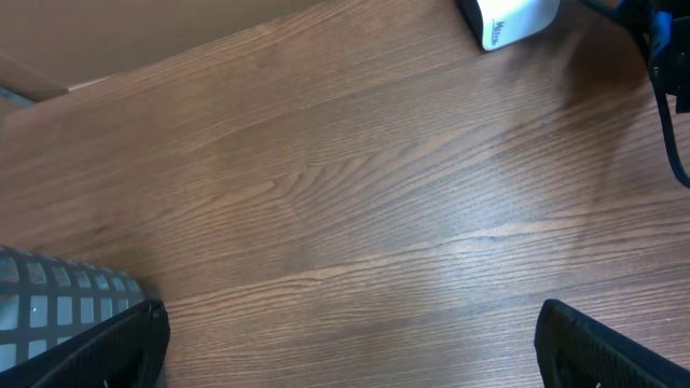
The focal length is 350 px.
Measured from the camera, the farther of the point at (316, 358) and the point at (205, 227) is the point at (205, 227).
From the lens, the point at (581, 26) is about 0.415 metres away.
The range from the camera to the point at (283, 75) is 0.494 metres.
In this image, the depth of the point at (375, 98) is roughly 0.451 metres.
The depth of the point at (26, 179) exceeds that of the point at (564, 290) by 0.209 metres.
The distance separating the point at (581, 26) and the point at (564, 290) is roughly 0.312 metres.
